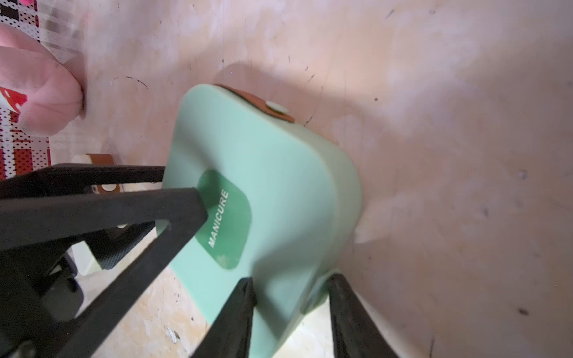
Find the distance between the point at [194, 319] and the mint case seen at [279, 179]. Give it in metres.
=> 0.16 m
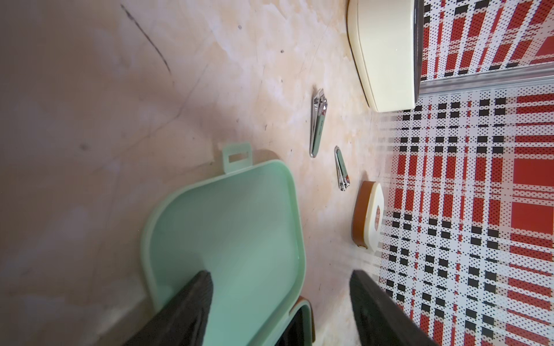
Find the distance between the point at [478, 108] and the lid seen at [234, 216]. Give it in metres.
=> 0.85 m
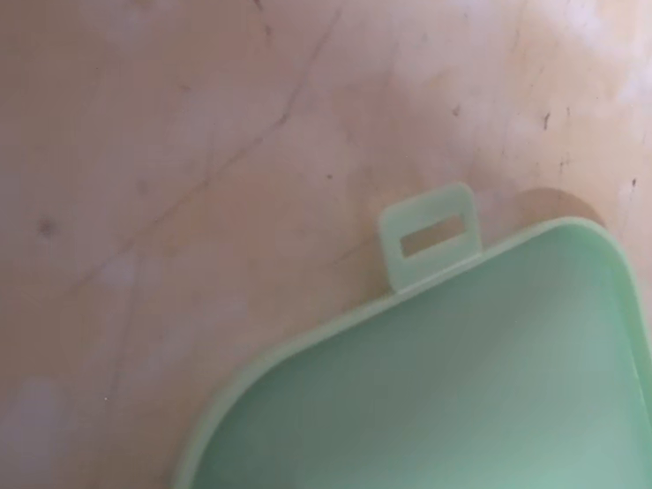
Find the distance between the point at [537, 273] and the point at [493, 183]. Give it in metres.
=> 0.02 m
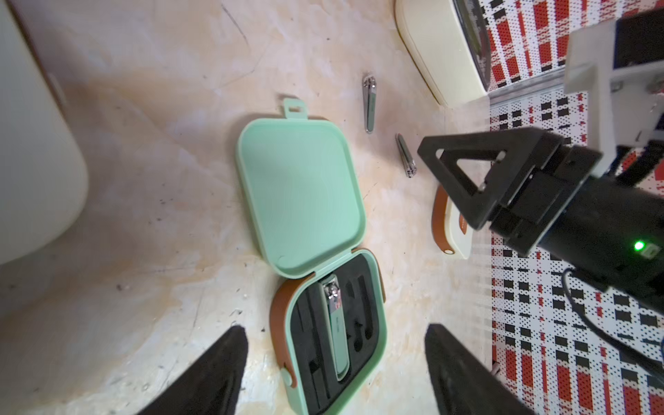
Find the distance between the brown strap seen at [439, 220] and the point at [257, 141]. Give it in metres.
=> 0.29 m
